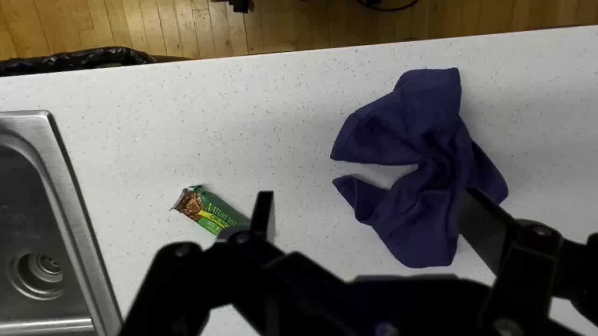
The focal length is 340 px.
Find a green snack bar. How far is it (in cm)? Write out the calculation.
Pixel: (198, 204)
Edges: (203, 227), (221, 199)
Span in pixels = √((221 − 203)² + (227 − 199)²) = 33 px
Real span ≈ 4.3 cm
Depth = focal length × real span / span in pixels = 340 × 4.3 / 33 = 44.3 cm
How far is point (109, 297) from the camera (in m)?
0.51
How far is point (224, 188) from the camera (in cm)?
45.7
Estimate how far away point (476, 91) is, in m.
0.41
